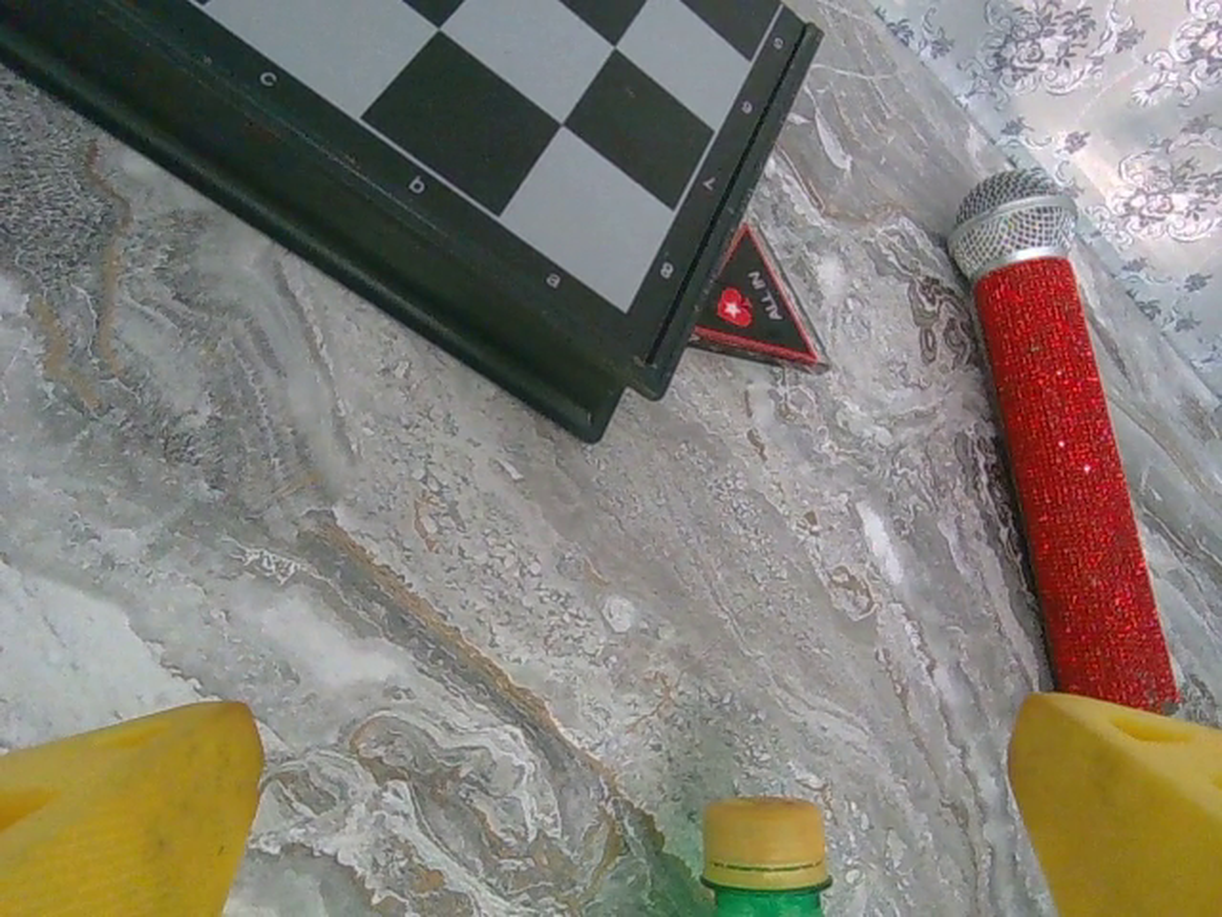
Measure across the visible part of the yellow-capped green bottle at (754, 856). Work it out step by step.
Actual size ≈ 3.0 cm
Opposite edges: (703, 856), (825, 856)
Apparent size = 825 - 703 = 122 px
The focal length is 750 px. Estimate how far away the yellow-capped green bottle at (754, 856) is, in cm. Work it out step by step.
Depth = focal length × actual size / apparent size = 750 × 3.0 / 122 = 18.4 cm
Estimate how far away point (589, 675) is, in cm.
21.3
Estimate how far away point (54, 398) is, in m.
0.170
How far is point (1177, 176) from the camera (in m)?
0.403
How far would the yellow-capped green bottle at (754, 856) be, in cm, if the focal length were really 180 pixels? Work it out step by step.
Depth = focal length × actual size / apparent size = 180 × 3.0 / 122 = 4.4 cm
